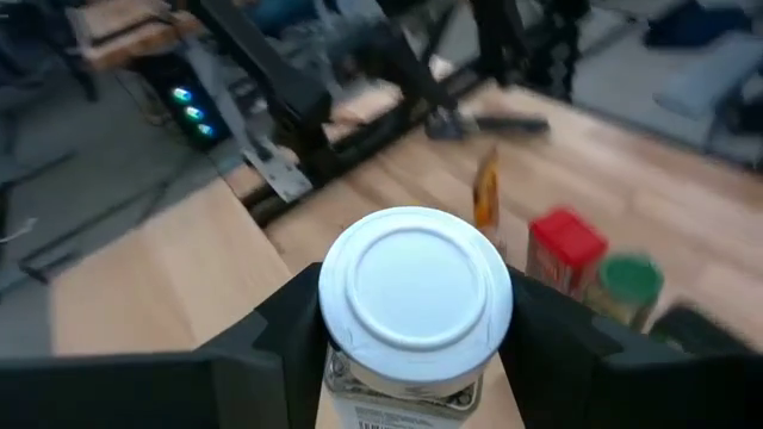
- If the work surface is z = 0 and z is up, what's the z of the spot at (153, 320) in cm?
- Approximately 0.0 centimeters
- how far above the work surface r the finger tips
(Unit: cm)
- Approximately 15.4 centimeters
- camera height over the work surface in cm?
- Approximately 24.9 centimeters
